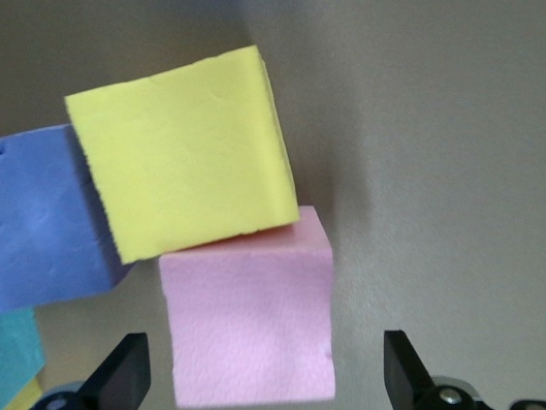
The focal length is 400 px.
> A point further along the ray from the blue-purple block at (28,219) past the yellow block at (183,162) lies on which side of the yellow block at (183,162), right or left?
right
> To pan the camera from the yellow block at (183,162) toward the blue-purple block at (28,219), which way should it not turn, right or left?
right
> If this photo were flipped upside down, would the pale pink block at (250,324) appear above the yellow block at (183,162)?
yes
